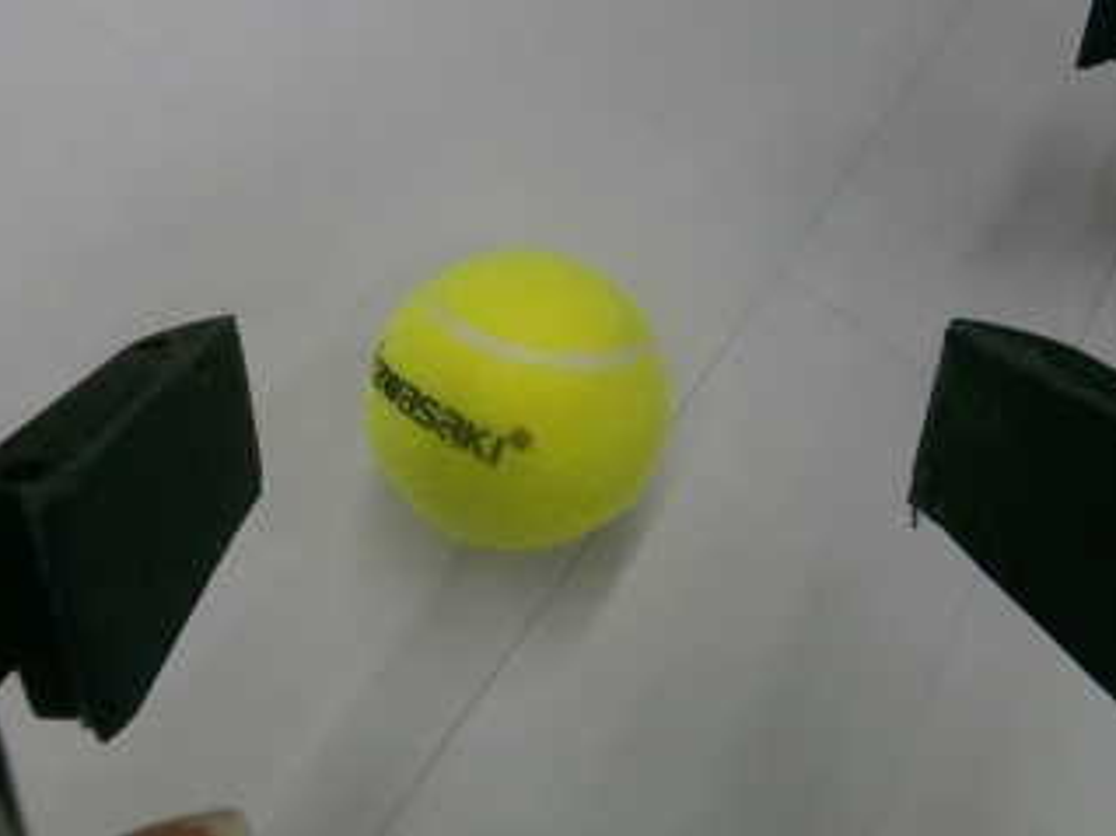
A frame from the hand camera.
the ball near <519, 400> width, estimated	6.3cm
